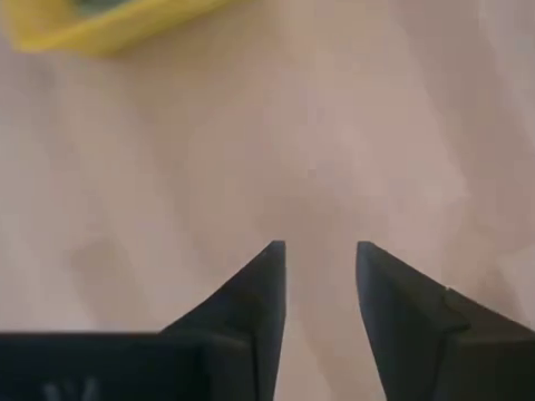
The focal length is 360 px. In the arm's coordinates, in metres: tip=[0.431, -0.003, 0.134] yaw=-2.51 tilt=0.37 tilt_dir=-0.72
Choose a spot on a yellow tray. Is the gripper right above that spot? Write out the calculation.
Yellow tray: pixel (47, 26)
Spot straight below the gripper: (313, 226)
Gap right in the image ≈ -0.156 m
Gap up in the image ≈ 0.120 m
Image right, in the arm's axes = (cos(yaw), sin(yaw)) = (cos(-2.51), sin(-2.51)) = (-0.807, -0.590)
Image up, in the arm's axes = (-sin(yaw), cos(yaw)) = (0.590, -0.807)
Move = gap right × image right + gap up × image up = -0.156 × (-0.807, -0.590) + 0.120 × (0.590, -0.807) = (0.197, -0.005) m
Goal = tip + move = (0.431, -0.003) + (0.197, -0.005) = (0.628, -0.008) m
Length of the move = √(0.197² + (-0.005)²) = 0.197 m
Lined up (within 0.02 m)? 0.197 ≥ 0.02, so no
